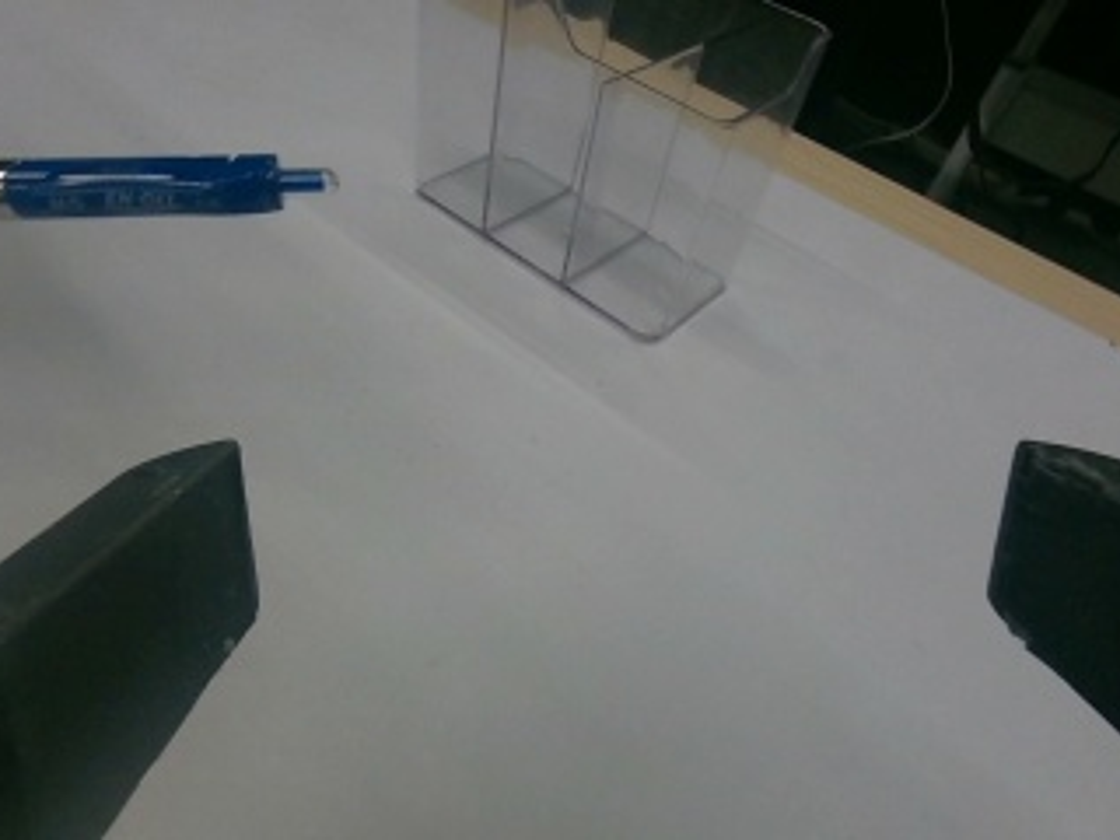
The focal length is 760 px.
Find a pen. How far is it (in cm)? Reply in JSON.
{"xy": [211, 183], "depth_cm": 14.9}
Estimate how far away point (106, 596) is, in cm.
6.3
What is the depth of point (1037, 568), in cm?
8.1
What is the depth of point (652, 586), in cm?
20.9
